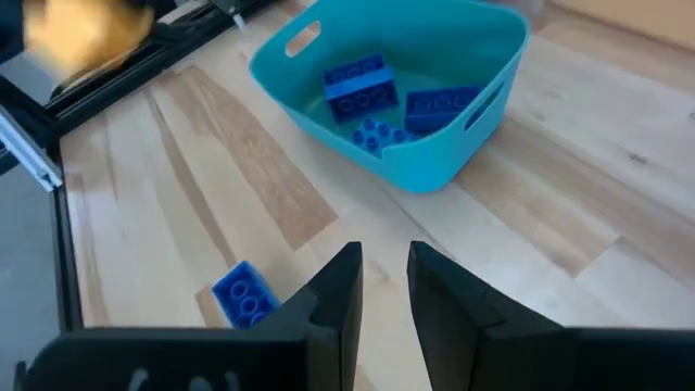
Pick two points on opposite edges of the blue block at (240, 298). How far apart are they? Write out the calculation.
Actual size ≈ 3.4 cm
Edges: (224, 310), (264, 282)
Size in pixels = √((264 - 224)² + (310 - 282)²) = 49 px
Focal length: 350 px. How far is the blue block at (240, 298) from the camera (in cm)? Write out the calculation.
Depth = focal length · actual size / size in pixels = 350 · 3.4 / 49 = 24.3 cm
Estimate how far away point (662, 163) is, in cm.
23.9
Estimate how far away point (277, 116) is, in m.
0.38
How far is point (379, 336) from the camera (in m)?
0.23
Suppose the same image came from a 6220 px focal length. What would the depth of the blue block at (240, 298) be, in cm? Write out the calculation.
Depth = focal length · actual size / size in pixels = 6220 · 3.4 / 49 = 431.6 cm
